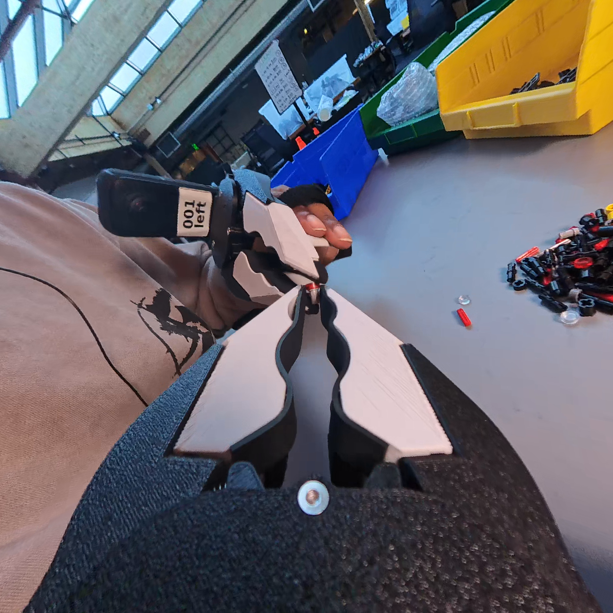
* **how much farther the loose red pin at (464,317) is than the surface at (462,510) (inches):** 6
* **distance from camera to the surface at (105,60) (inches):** 160
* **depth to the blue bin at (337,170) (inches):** 19
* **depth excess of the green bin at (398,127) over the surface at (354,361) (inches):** 16
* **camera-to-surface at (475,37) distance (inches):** 14
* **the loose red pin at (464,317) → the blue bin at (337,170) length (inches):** 15
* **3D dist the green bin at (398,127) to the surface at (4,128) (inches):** 277
